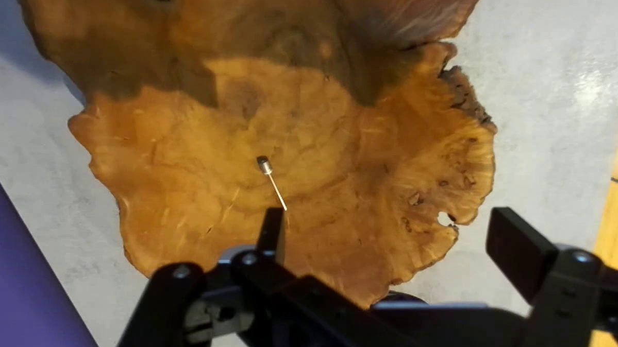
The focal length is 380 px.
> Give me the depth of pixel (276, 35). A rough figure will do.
Around 22 cm
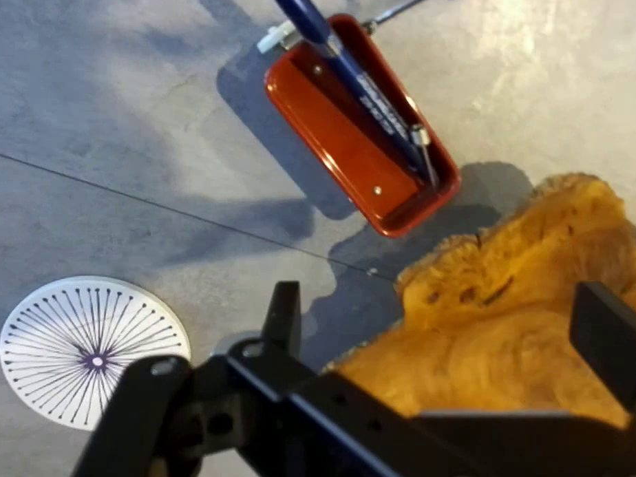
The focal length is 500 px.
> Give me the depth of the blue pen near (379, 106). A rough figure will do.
Around 22 cm
